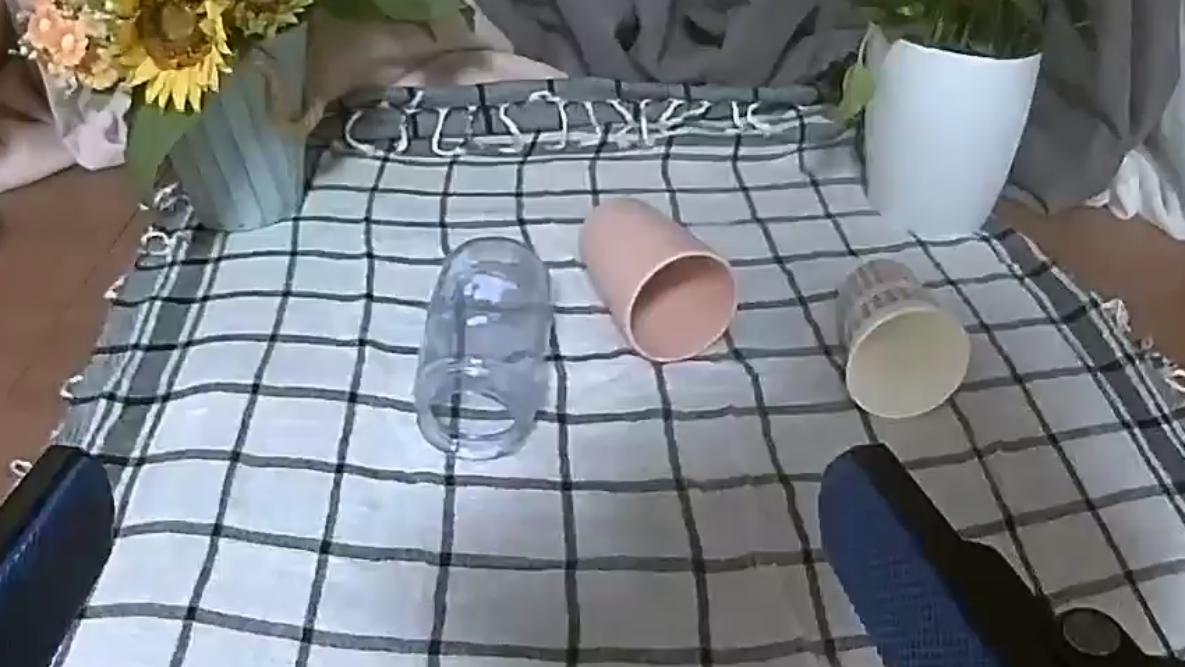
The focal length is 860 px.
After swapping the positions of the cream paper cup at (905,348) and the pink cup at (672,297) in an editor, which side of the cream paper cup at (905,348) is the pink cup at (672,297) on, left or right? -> right
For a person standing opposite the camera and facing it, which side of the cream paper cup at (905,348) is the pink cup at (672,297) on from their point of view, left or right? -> right
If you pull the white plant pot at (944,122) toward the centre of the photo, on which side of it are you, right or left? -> left
